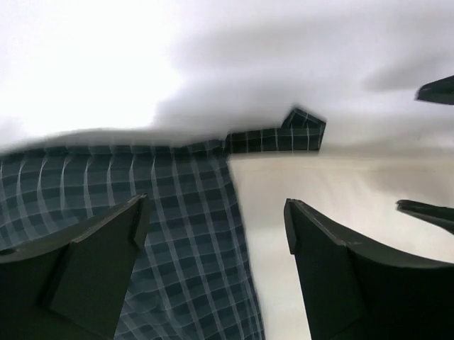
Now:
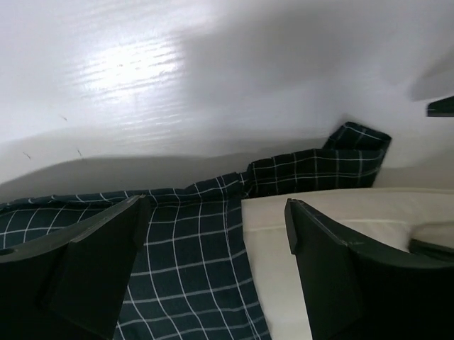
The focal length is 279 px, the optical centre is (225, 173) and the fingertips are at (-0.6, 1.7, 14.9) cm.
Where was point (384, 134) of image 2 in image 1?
[320, 120]
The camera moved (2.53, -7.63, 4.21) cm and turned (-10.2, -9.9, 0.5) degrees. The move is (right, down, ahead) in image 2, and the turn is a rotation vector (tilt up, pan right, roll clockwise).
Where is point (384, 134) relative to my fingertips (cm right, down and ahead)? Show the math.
In image 1: (320, 120)
Lens distortion: small
With the camera's turn undone = (320, 120) rotated by (10.2, 9.9, -0.5) degrees = (384, 58)
Parallax in y = 58 - 134 = -76 px
Pixels from centre = 58 - 173 = -115 px
Depth = (focal length × move down - pixels from centre × move ahead) / parallax = (279 × (-7.63) - (-115) × 4.21) / (-76) = (-2128.77 - (-484.15)) / (-76) = -1644.62 / (-76) = 21.6 cm
Right of the camera ≈ 12.5 cm
Down from the camera ≈ -3.1 cm
From the fingertips = (right, down, depth) - fingertips = (12.5, -3.1, 21.6) - (-0.6, 1.7, 14.9) = (13.1, -4.8, 6.7) cm
Would the fingertips close on that exact spot? no
